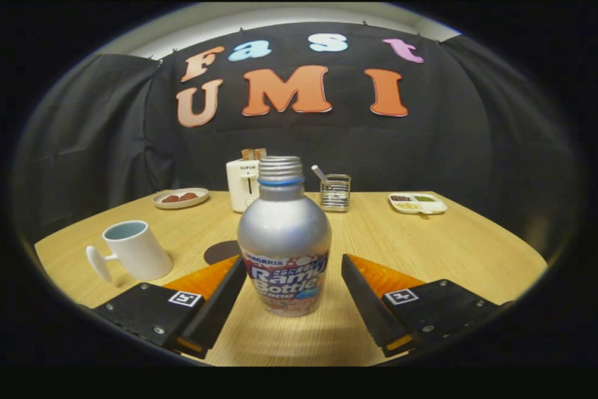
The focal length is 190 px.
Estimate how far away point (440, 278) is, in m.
0.193
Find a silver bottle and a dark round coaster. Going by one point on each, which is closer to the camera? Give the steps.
Silver bottle: at (284, 228), depth ≈ 12.1 cm
Dark round coaster: at (225, 249), depth ≈ 32.2 cm
Comparison: 12.1 < 32.2
Closer: silver bottle
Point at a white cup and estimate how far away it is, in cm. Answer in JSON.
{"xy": [141, 255], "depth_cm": 19.1}
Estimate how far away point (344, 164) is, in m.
0.749
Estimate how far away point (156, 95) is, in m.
0.723
